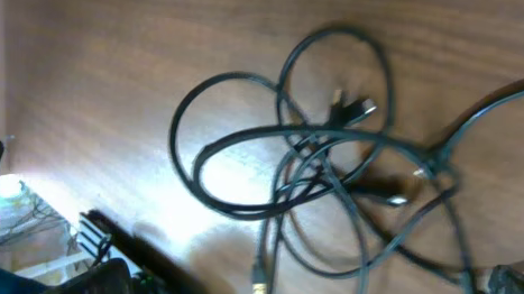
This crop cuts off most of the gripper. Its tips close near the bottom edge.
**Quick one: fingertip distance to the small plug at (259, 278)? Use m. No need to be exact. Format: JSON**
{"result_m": 0.32}

